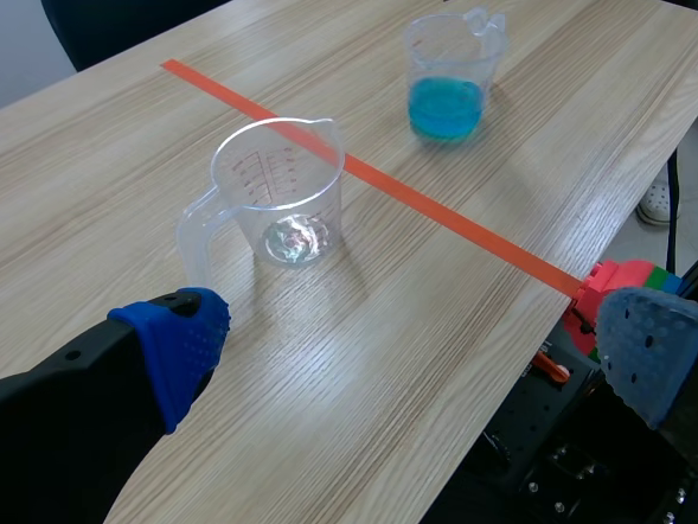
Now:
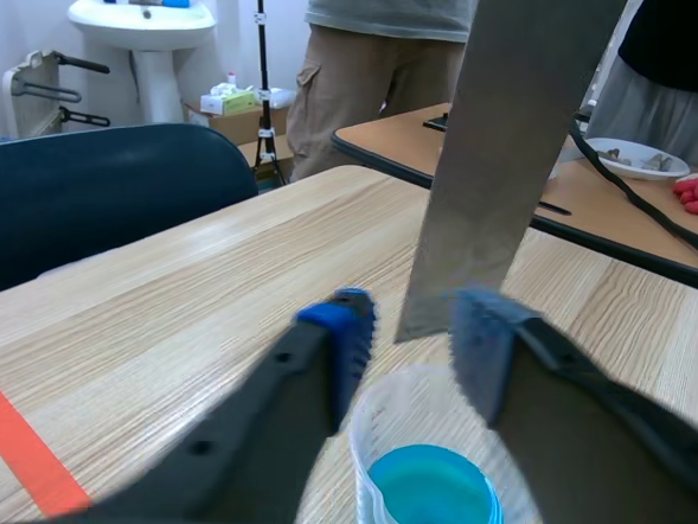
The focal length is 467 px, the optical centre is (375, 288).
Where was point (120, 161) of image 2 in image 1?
out of view
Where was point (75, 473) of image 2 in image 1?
[256, 101]
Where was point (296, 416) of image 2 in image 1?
on the gripper
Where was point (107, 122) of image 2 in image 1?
out of view
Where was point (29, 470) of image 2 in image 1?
[232, 100]
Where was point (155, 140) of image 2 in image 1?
out of view
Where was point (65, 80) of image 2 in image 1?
out of view
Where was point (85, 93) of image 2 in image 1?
out of view
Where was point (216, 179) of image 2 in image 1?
out of view
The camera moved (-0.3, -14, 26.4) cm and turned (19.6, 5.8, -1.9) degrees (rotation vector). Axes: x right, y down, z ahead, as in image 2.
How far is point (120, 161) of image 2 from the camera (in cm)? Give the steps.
Match in image 1: out of view, so can't triangulate
Depth by eye ≈ 52.2 cm
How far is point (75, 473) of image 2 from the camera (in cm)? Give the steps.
Match in image 1: (256, 101)
Lens distortion: small
With the camera's turn undone = (256, 101) rotated by (-19.6, -5.8, 1.9) degrees = (218, 263)
Shift in y = 263 - 473 = -210 px
Pixels from centre = 263 - 288 = -25 px
Depth = (focal length · move down - pixels from centre · move ahead) / shift = (467 · (-14) - (-25) · 26.4) / (-210) = (-6538 - (-660)) / (-210) = -5878 / (-210) = 28.0 cm
